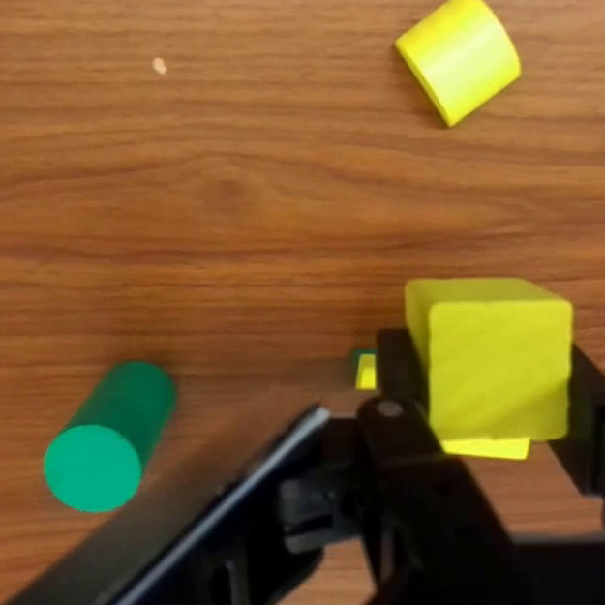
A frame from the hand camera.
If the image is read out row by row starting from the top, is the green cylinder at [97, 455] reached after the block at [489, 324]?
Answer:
yes
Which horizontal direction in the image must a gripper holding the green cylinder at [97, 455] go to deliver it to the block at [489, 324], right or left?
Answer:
right
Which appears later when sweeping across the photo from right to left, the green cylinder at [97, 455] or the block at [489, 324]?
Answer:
the green cylinder
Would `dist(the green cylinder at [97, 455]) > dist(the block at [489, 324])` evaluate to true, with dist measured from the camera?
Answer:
yes
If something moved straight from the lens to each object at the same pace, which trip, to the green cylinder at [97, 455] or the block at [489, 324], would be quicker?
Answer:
the block
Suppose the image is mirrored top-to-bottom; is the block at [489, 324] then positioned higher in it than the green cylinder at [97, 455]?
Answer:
no
